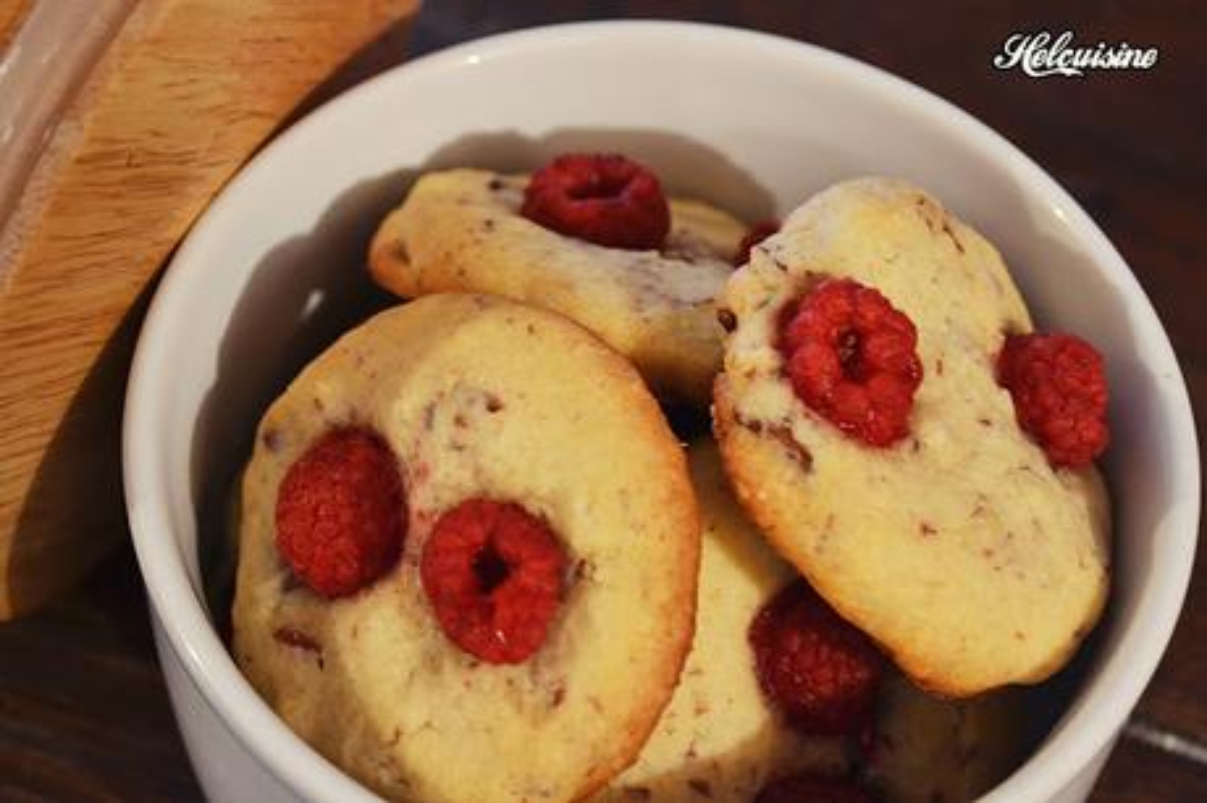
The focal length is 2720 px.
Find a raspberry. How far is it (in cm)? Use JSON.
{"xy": [342, 513], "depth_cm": 34.5}
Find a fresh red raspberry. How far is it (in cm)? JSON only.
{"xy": [854, 360], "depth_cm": 33.9}
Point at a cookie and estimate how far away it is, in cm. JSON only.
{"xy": [940, 478], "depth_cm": 34.6}
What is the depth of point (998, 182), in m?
0.389
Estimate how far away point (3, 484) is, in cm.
36.4
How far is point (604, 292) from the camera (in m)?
0.359
